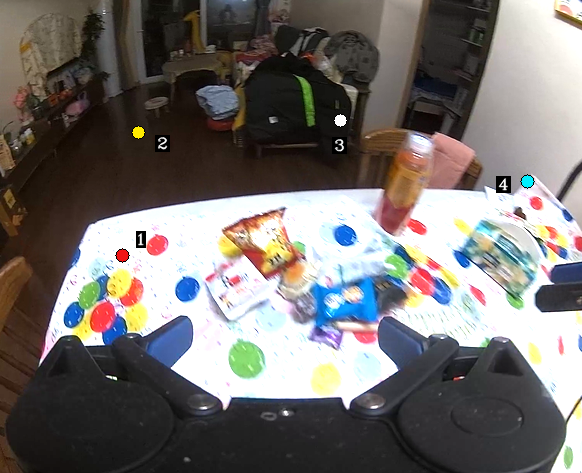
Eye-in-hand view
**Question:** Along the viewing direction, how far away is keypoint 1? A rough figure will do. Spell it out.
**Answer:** Forty-three centimetres.

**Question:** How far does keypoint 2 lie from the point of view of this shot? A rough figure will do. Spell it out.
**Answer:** Two hundred thirty-seven centimetres.

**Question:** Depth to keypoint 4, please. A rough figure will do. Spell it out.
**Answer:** Sixty centimetres.

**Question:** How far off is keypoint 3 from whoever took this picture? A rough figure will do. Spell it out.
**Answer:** One hundred seventy-six centimetres.

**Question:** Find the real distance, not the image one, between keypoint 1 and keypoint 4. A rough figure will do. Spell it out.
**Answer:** Ninety-nine centimetres.

